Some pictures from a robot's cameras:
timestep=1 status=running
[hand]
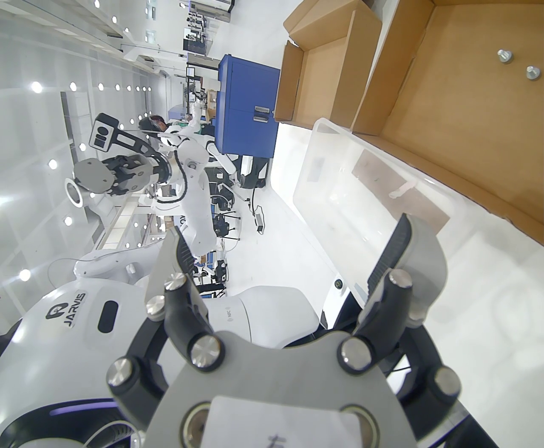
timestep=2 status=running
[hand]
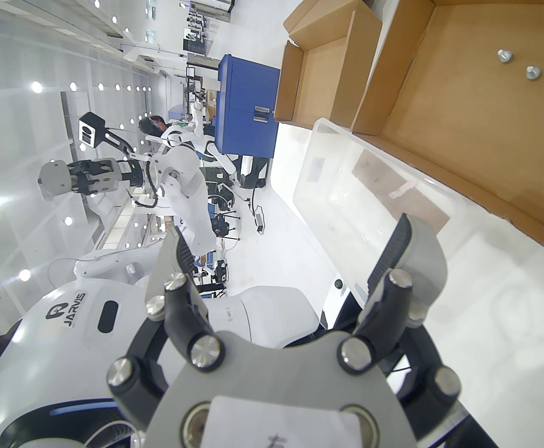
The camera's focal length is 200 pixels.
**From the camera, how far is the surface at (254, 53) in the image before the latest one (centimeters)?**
About 306.7 centimeters from the camera.

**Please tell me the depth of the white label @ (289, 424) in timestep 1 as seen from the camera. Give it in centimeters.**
I'd say 4.4 centimeters.

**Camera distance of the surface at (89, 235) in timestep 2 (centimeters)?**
About 441.0 centimeters from the camera.

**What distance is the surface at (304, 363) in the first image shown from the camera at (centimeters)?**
Around 5.5 centimeters.

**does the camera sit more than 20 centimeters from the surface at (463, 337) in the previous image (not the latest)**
Yes

